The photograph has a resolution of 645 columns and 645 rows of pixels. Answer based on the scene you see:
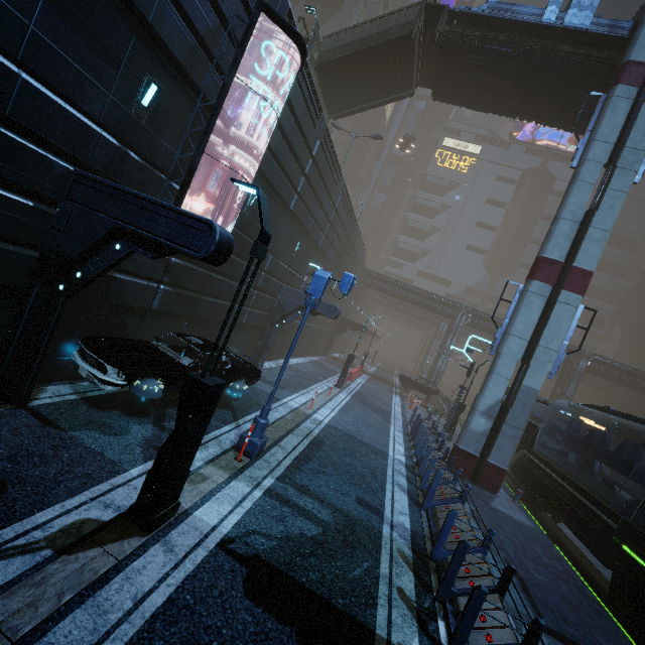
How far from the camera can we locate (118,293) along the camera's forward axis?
8531 millimetres

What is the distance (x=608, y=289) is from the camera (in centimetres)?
7125

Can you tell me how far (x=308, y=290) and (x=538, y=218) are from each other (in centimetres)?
8836

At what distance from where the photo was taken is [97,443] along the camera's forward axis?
653 cm

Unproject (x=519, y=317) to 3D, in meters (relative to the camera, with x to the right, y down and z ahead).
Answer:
(8.49, -0.20, 13.89)

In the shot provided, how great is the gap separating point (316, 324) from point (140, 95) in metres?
22.4

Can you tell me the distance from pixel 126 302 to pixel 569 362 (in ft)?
145

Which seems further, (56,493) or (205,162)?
(205,162)

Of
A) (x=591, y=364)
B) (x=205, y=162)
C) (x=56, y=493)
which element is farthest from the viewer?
(x=591, y=364)

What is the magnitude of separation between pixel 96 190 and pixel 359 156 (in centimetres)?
7252

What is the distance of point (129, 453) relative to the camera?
6664 mm

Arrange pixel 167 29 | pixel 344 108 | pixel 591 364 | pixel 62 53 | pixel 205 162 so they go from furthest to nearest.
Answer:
pixel 591 364 → pixel 344 108 → pixel 205 162 → pixel 167 29 → pixel 62 53

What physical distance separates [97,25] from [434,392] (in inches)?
1209

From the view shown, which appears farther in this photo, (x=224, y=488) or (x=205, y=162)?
(x=205, y=162)

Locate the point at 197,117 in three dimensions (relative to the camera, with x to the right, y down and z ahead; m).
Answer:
(-3.46, -5.65, 8.88)

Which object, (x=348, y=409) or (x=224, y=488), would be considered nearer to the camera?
(x=224, y=488)

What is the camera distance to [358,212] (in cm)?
7662

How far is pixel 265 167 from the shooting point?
1237 cm

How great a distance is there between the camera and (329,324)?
109 ft

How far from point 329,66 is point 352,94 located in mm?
2798

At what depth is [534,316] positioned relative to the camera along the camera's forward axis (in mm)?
13766

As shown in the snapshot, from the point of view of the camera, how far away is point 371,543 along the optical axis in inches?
277

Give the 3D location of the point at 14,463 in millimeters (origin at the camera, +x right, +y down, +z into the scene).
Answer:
(-5016, 2290, 5254)
